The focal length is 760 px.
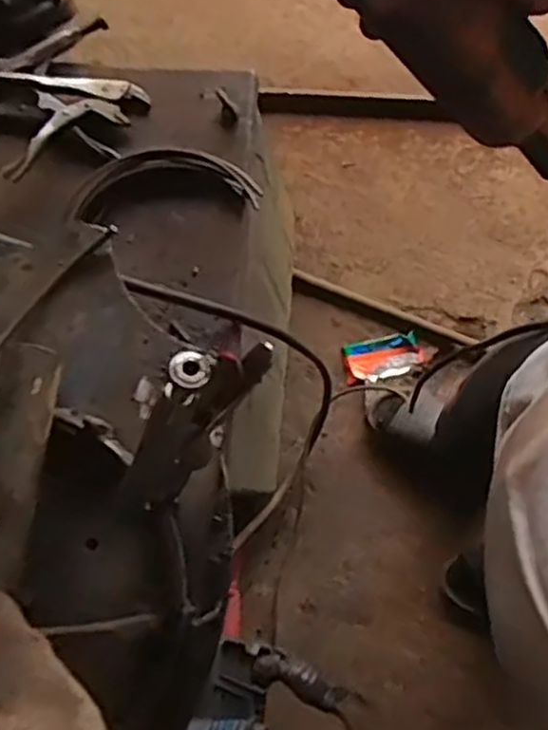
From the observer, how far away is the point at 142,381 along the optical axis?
50.2 centimetres

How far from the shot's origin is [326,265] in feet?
4.450

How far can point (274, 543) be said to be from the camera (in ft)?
4.182

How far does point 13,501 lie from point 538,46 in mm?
394

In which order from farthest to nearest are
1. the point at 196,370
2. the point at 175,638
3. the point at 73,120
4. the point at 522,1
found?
the point at 73,120, the point at 175,638, the point at 522,1, the point at 196,370

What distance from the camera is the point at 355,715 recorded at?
1.210 metres

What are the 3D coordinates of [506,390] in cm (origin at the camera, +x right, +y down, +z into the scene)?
(16.6, 1.8, 52.2)

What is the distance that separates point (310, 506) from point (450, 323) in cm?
39.4

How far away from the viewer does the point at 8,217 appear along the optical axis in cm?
90.4

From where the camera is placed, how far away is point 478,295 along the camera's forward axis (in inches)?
51.30

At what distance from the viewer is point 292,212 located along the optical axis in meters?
1.343

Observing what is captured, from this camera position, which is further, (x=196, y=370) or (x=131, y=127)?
(x=131, y=127)

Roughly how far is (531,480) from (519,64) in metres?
0.217

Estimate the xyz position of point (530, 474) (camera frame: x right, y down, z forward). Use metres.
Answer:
(0.118, 0.050, 0.337)

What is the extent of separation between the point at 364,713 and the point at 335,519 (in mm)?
295

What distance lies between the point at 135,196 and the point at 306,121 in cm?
61.8

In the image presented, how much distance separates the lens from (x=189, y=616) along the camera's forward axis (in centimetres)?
45.7

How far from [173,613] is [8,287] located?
235mm

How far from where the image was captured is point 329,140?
1.377 metres

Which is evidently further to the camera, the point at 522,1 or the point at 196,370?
the point at 522,1

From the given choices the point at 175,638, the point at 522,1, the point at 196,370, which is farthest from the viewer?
the point at 175,638

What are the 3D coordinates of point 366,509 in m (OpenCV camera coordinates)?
(0.157, 0.237, 1.263)

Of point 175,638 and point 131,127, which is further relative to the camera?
point 131,127
